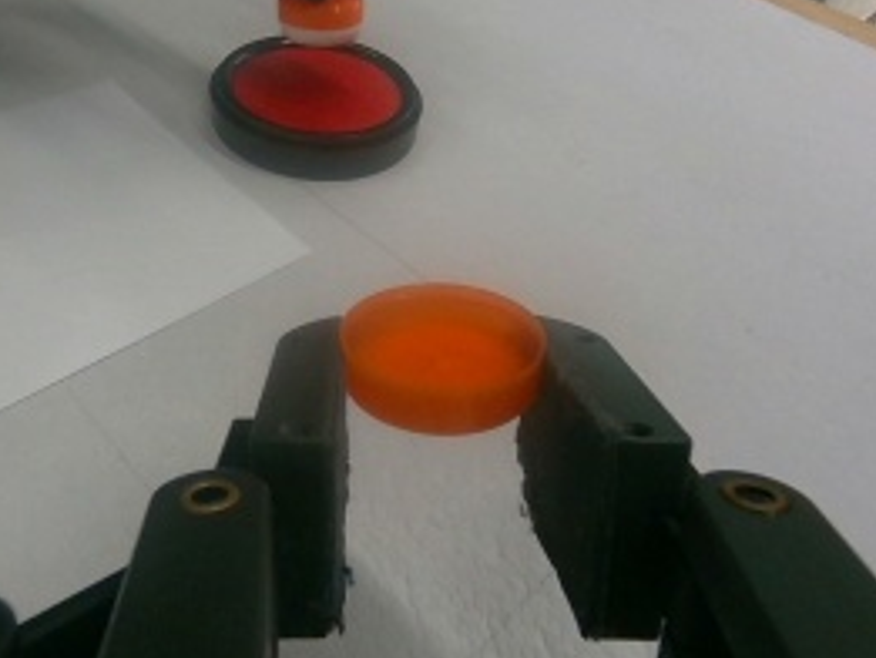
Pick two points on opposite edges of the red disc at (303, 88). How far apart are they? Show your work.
True span: about 5.5 cm
Opposite edges: (232, 81), (402, 100)
Span in pixels = sqrt((402 - 232)^2 + (100 - 81)^2) = 171 px
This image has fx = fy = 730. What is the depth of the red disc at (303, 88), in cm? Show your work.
Depth = focal length * true span / span in pixels = 730 * 5.5 / 171 = 23.5 cm
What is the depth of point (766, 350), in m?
0.197
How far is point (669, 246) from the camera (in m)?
0.223
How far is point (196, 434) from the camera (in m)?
0.158
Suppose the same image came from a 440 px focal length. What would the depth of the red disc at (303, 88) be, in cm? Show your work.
Depth = focal length * true span / span in pixels = 440 * 5.5 / 171 = 14.2 cm
